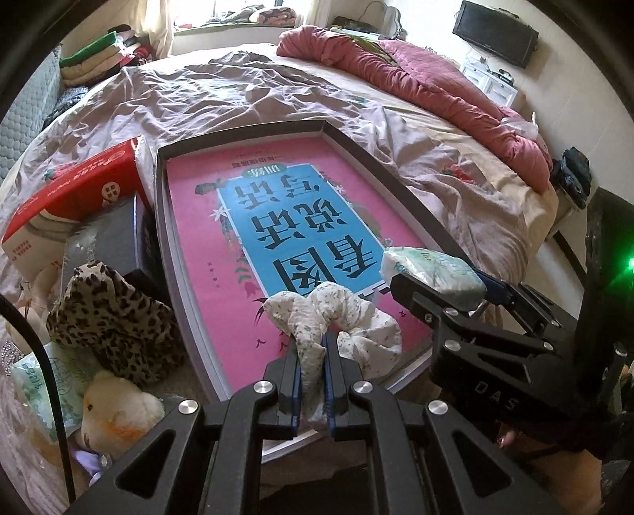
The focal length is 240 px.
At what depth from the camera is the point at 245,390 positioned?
0.245 feet

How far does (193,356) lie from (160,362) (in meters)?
0.041

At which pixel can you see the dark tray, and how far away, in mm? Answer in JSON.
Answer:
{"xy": [238, 136], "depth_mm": 254}

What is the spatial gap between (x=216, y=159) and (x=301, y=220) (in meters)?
0.136

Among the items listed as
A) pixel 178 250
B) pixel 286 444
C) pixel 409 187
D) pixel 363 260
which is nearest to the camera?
pixel 286 444

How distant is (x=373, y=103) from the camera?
0.423 meters

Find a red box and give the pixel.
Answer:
(75, 197)

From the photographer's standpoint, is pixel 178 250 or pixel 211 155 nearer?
pixel 178 250

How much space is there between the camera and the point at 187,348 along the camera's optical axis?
0.375 feet

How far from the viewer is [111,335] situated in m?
0.111

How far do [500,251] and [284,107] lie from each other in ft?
1.366

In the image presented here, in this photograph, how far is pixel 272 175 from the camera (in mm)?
246

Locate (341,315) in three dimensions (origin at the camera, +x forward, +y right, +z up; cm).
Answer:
(13.7, 1.5, -2.2)

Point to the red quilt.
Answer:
(417,76)

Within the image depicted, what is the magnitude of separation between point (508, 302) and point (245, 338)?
7.69 inches

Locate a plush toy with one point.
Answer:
(118,415)

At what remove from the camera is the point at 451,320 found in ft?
0.336

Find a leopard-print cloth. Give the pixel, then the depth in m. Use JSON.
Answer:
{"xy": [107, 313], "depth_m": 0.092}

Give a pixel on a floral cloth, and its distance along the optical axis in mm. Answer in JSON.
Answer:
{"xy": [336, 317], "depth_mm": 135}

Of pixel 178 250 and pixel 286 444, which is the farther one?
pixel 178 250

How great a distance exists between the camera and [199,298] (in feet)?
0.529

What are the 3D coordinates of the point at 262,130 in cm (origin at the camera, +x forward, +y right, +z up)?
(26.5, -6.6, 18.7)

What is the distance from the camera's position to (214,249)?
0.185 meters
